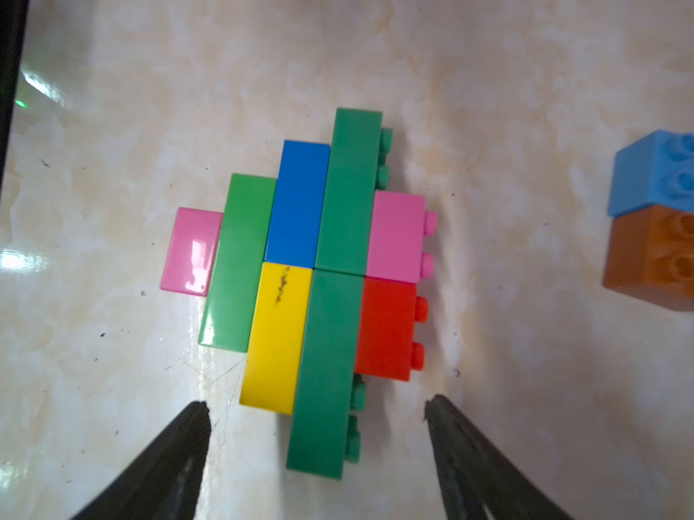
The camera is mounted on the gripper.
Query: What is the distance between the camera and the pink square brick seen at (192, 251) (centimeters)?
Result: Roughly 10.7 cm from the viewpoint.
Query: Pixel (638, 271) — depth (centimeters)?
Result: About 12.7 cm from the camera.
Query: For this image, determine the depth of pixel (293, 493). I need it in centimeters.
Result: The depth is 12.3 cm.
